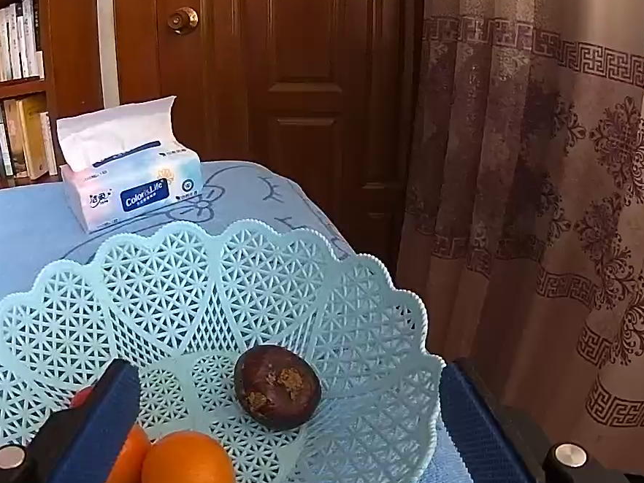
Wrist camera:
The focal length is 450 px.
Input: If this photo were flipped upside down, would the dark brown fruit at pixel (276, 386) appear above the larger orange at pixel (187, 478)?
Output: No
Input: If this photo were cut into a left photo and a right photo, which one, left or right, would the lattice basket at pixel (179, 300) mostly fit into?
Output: Left
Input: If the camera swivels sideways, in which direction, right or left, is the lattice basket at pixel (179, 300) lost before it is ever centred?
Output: Right
